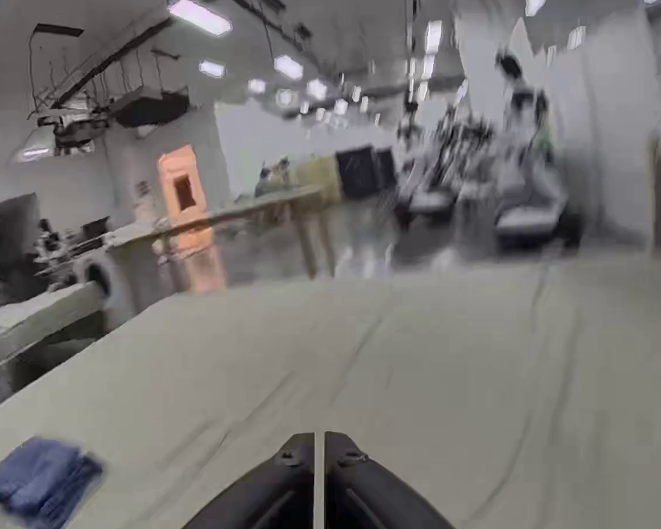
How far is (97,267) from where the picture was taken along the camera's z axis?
7.875 ft

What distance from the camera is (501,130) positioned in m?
1.992

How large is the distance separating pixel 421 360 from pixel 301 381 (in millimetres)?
226

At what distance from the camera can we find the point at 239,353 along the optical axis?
742 millimetres

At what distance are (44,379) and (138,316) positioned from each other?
49.6 cm

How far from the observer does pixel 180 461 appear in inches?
16.06

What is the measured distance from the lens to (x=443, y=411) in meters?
0.435

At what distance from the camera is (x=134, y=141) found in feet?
22.575

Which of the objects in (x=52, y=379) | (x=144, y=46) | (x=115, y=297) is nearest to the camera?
(x=52, y=379)

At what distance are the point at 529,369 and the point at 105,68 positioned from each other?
6293 mm

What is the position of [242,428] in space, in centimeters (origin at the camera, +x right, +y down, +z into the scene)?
(-14.2, 26.2, 47.5)

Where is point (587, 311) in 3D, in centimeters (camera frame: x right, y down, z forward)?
(57.1, 8.7, 58.5)

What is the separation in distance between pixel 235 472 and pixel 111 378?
56.3 cm

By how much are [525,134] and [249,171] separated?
6.493 m

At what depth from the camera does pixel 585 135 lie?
2525 mm

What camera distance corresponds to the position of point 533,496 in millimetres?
260

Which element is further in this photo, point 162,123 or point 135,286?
point 162,123

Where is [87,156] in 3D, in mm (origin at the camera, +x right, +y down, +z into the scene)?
(-5683, -2721, 6198)

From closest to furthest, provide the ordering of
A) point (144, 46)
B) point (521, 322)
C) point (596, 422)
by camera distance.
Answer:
point (596, 422) < point (521, 322) < point (144, 46)

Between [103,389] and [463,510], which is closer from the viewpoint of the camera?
[463,510]

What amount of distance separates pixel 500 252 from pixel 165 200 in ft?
25.275

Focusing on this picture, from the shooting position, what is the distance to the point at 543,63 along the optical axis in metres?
2.976

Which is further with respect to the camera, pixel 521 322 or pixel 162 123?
pixel 162 123
